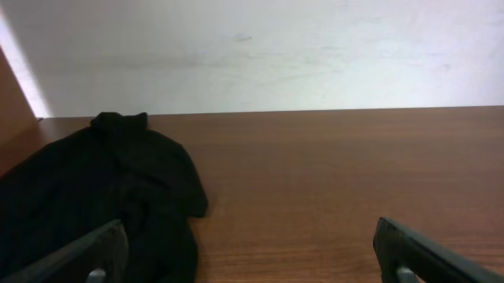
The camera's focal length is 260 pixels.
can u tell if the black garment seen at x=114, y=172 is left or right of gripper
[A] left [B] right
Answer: A
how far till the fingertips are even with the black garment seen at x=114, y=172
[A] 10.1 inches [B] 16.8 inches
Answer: A
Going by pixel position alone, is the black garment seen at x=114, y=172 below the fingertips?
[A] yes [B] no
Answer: B
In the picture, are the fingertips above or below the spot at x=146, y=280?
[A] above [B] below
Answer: A
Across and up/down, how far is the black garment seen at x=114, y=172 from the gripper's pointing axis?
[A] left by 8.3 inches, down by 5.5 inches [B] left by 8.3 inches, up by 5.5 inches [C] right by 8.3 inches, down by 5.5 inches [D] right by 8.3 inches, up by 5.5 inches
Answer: A
